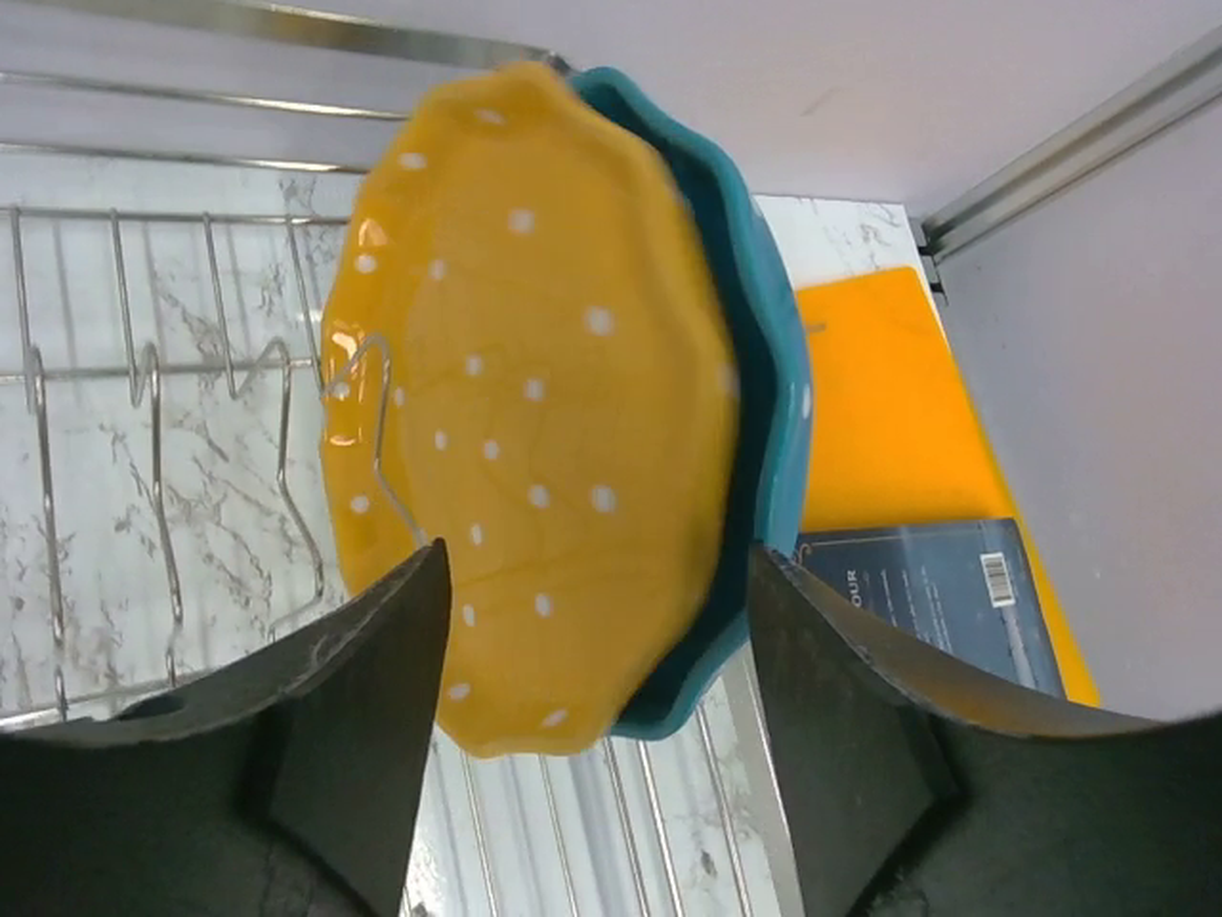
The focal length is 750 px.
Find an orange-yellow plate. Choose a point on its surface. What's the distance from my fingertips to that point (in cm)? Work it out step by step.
Where the fingertips would meet: pixel (597, 564), depth: about 14.9 cm
Orange-yellow plate: pixel (524, 276), depth: about 20.1 cm
Forward = object depth - fingertip depth = 20.1 - 14.9 = 5.2 cm
Right of the fingertips: about -2.0 cm
Down from the fingertips: about -7.0 cm
Distance = sqrt(forward^2 + right^2 + down^2) = sqrt(5.2^2 + (-2.0)^2 + (-7.0)^2) = 8.9 cm
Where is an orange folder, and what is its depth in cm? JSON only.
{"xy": [902, 457], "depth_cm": 44.8}
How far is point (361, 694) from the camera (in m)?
0.095
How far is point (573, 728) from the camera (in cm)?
18.7
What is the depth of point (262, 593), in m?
0.284
